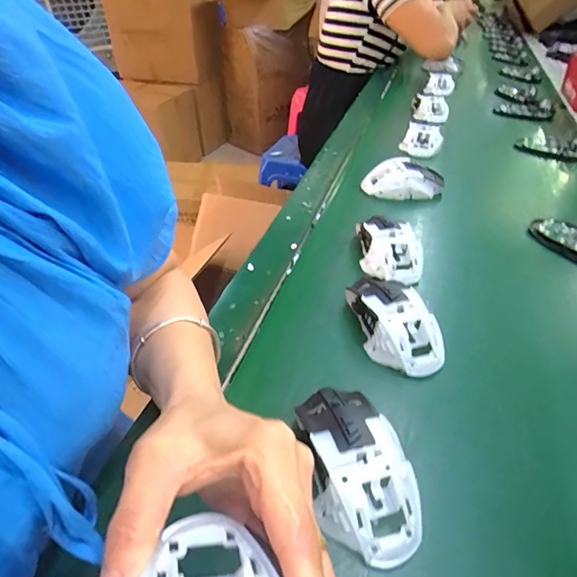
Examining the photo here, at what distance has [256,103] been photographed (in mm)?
2090

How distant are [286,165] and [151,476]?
1307mm

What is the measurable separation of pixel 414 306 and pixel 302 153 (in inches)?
43.03

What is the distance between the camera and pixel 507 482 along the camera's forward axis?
24.40 inches

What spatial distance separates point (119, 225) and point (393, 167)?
435mm

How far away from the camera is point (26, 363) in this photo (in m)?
0.190

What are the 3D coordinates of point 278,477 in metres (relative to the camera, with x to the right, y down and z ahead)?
(-0.004, 0.077, 0.168)

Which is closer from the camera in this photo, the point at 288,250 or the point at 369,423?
the point at 369,423

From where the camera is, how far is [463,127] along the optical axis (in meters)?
0.958

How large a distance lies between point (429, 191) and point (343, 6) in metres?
0.742

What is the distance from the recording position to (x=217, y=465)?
0.177 m

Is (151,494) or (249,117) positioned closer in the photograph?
(151,494)

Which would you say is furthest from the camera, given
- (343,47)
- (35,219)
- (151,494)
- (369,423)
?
(343,47)

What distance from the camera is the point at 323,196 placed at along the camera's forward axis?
22.63 inches

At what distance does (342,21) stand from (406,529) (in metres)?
1.156

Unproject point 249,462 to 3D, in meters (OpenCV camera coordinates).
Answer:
(-0.016, 0.073, 0.173)

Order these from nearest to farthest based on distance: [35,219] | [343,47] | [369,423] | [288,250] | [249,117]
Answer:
[35,219] → [369,423] → [288,250] → [343,47] → [249,117]

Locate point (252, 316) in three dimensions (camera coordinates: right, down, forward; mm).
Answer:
(-35, 27, 400)

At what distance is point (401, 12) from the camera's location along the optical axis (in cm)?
107.0

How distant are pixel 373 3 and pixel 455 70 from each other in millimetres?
250

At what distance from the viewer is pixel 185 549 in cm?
16.1

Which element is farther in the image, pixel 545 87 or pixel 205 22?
pixel 205 22

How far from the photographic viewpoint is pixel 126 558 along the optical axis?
150 millimetres
